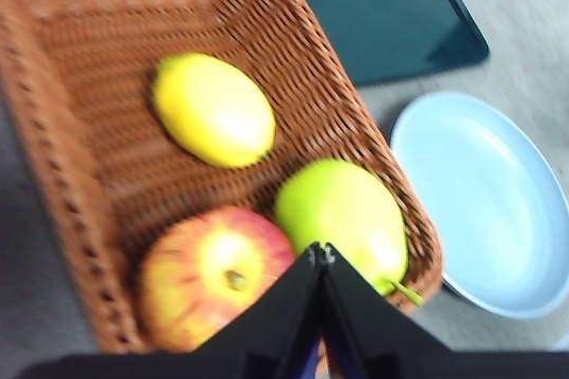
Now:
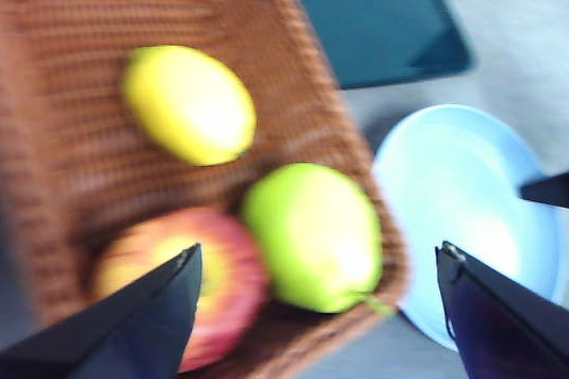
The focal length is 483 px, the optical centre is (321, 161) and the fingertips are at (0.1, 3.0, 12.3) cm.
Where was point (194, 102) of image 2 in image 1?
[219, 108]
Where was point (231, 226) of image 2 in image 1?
[264, 223]
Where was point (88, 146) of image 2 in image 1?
[122, 154]
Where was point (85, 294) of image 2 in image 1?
[129, 293]
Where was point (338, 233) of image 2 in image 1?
[367, 226]
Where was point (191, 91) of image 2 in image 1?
[215, 96]
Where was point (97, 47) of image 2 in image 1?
[122, 61]
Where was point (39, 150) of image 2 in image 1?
[75, 161]
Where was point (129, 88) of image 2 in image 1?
[157, 98]
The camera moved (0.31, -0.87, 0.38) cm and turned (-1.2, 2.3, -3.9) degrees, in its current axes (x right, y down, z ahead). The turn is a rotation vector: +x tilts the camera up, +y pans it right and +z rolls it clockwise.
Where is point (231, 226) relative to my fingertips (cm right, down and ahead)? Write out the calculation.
Same point in image 1: (264, 223)
Lens distortion: small
Corrected for the turn = (264, 223) rotated by (1.2, -2.3, 3.9) degrees = (241, 208)
Shift in y = 208 - 226 = -18 px
Pixels from centre = 208 - 161 = 47 px
Depth = (focal length * move down - pixels from centre * move ahead) / shift = (483 * (-0.87) - 47 * 0.38) / (-18) = (-420.21 - 17.86) / (-18) = -438.07 / (-18) = 24.3 cm
Right of the camera = (x - centre x) * depth / focal length = (231 - 321) * 24.3 / 483 = -4.5 cm
Down from the camera = (y - centre y) * depth / focal length = (226 - 161) * 24.3 / 483 = 3.3 cm
From the fingertips = (right, down, depth) - fingertips = (-4.5, 3.3, 24.3) - (0.1, 3.0, 12.3) = (-4.6, 0.3, 12.0) cm
If I closed now, would that point be between the fingertips? no
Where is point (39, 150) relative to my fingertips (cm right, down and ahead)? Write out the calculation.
Same point in image 1: (75, 161)
Lens distortion: small
Corrected for the turn = (75, 161) rotated by (1.2, -2.3, 3.9) degrees = (51, 133)
Shift in y = 133 - 150 = -17 px
Pixels from centre = 133 - 161 = -28 px
Depth = (focal length * move down - pixels from centre * move ahead) / shift = (483 * (-0.87) - (-28) * 0.38) / (-17) = (-420.21 - (-10.64)) / (-17) = -409.57 / (-17) = 24.1 cm
Right of the camera: about -13.9 cm
Down from the camera: about -0.5 cm
From the fingertips = (right, down, depth) - fingertips = (-13.9, -0.5, 24.1) - (0.1, 3.0, 12.3) = (-14.0, -3.5, 11.8) cm
If I closed now, would that point be between the fingertips? no
